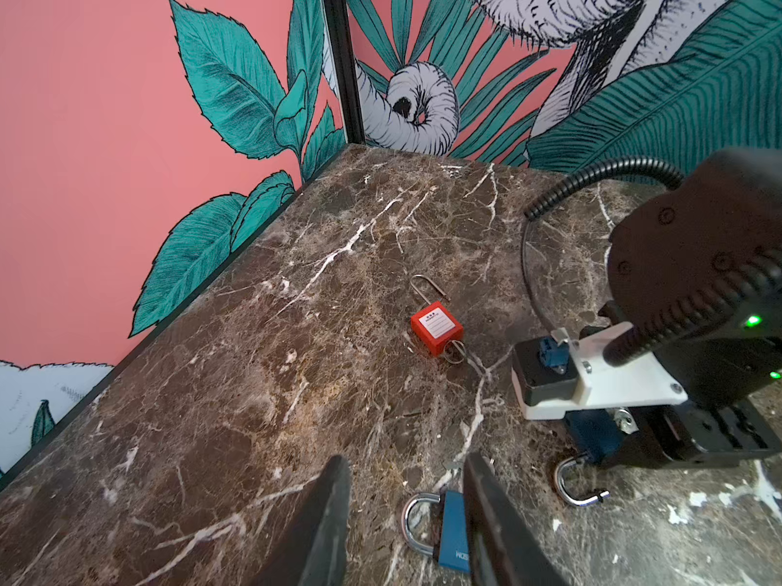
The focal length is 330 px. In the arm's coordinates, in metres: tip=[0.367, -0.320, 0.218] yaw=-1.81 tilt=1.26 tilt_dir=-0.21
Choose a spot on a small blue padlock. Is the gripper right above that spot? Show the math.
Small blue padlock: at (449, 552)
Spot straight below the gripper: (427, 572)
Gap right in the image: about 0.018 m
Gap up in the image: about 0.008 m
Image right, in the arm's axes = (cos(yaw), sin(yaw)) = (cos(-1.81), sin(-1.81)) = (-0.237, -0.972)
Image up, in the arm's axes = (-sin(yaw), cos(yaw)) = (0.972, -0.237)
Move = gap right * image right + gap up * image up = 0.018 * (-0.237, -0.972) + 0.008 * (0.972, -0.237) = (0.004, -0.019) m
Target = tip + move = (0.367, -0.320) + (0.004, -0.019) = (0.371, -0.339) m
Length of the move = sqrt(0.004^2 + (-0.019)^2) = 0.019 m
Lined up (within 0.02 m)? 0.019 < 0.02, so yes
